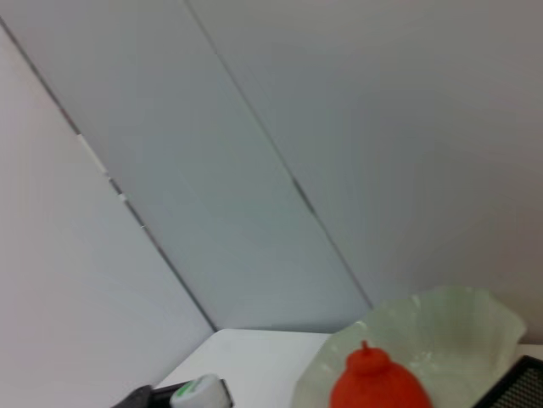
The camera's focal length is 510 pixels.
How do the surface at column 288, row 253 and the surface at column 352, row 367 compare, which is closer to the camera?
=> surface at column 352, row 367
Order the surface at column 451, row 65 and the surface at column 425, row 323 by distance to the camera: which is closest?
=> surface at column 451, row 65
Please report the distance between the lens and the surface at column 438, row 337. Measure in mm. Just the number.
=> 507
What is the direct line distance between the surface at column 352, row 367 and the surface at column 425, row 323 in mm? Just the number.
=> 110
Give me the depth of the surface at column 184, row 188. Measure in mm. Just the number.
=> 735
